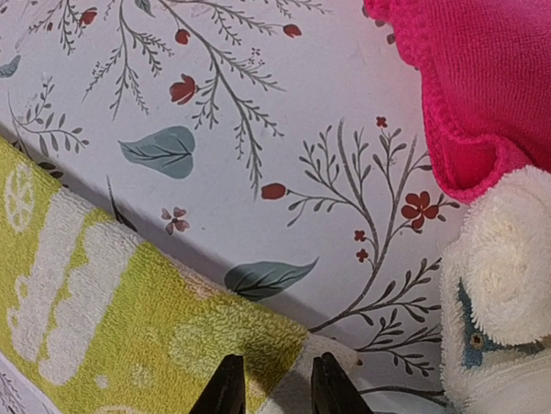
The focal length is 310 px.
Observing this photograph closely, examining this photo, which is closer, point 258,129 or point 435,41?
point 435,41

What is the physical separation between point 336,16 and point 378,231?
8.2 centimetres

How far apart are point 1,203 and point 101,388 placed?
0.105 metres

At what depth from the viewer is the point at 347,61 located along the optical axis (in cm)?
10.3

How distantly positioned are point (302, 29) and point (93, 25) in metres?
0.101

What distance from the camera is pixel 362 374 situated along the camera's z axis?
10.3 cm

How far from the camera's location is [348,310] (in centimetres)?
10.3

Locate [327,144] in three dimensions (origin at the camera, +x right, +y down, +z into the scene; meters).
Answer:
(0.018, -0.021, 0.104)

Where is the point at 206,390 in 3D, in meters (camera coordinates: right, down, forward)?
(-0.018, 0.048, 0.070)

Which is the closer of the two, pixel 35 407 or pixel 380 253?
pixel 380 253

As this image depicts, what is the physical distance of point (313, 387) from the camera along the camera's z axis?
8.9cm

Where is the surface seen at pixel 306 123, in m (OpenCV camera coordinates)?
(0.011, -0.029, 0.105)

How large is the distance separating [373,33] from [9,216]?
18.5 cm

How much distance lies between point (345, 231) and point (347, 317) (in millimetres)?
30

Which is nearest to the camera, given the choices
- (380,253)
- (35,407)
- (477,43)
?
(477,43)

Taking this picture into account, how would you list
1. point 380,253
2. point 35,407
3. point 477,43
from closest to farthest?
point 477,43 → point 380,253 → point 35,407

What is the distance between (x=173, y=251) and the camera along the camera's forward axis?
11.1 cm

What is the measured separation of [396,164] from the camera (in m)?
0.101

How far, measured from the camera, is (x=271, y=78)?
106mm

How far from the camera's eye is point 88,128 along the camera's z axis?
0.380 ft

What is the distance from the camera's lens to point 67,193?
0.112 meters

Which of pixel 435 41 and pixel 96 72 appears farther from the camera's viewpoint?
pixel 96 72
